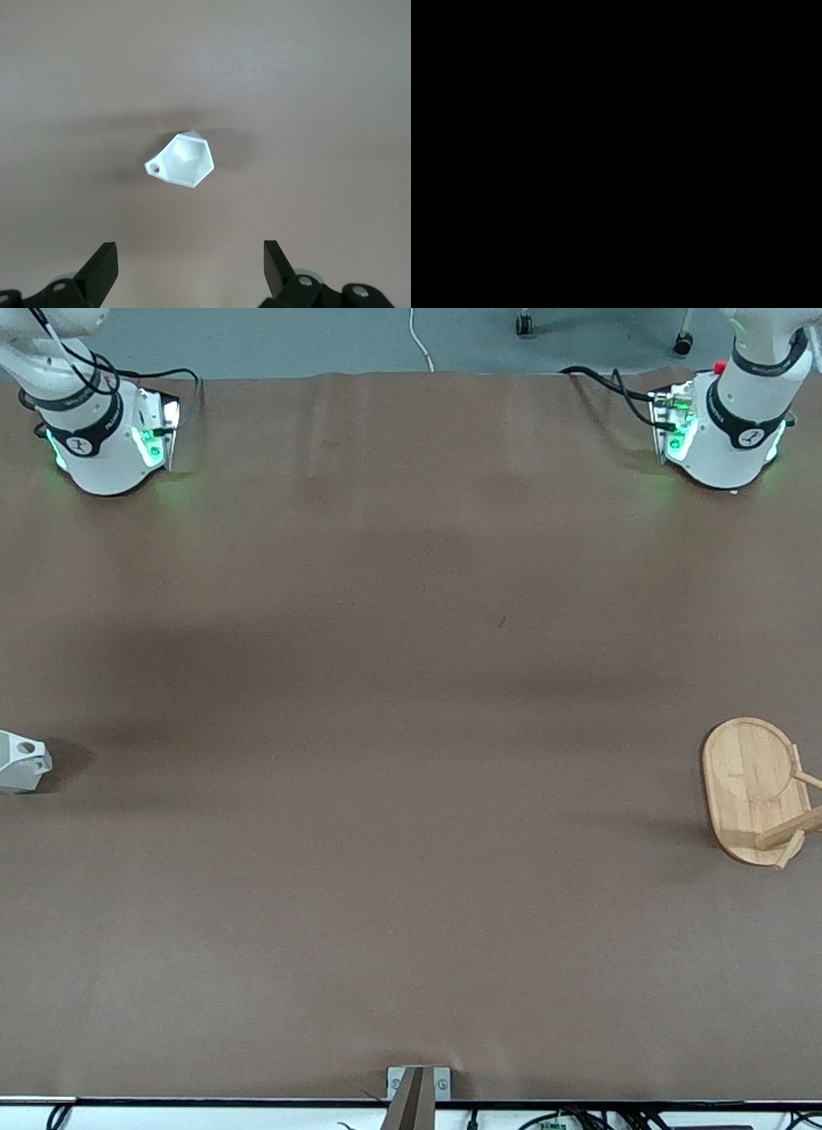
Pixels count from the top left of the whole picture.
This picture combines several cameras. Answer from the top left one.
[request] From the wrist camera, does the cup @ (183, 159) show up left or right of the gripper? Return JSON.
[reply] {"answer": "left"}
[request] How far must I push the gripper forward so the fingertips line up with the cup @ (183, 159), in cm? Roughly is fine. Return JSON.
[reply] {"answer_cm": 30}
